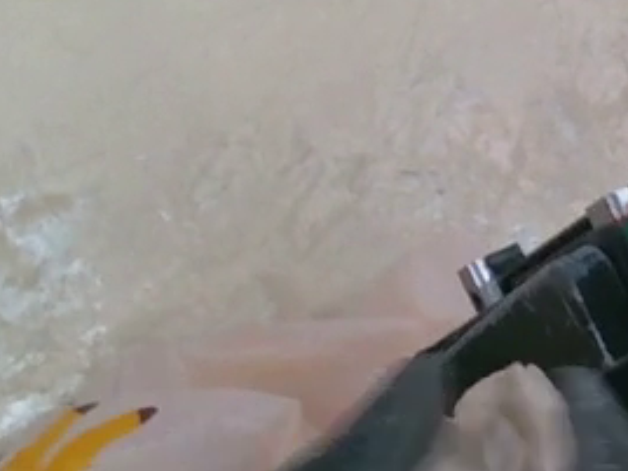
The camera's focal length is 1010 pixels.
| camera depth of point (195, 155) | 44 cm |
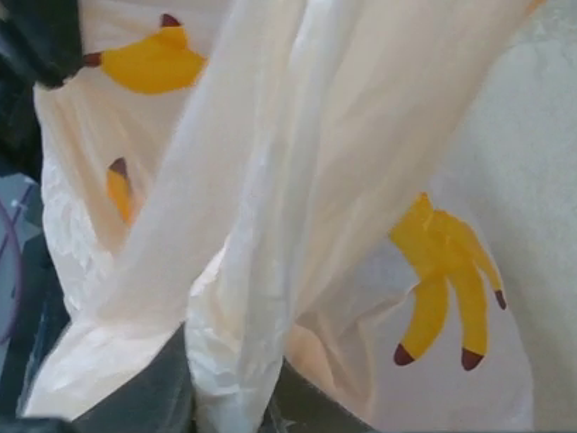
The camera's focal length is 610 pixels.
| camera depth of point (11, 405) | 49 cm |
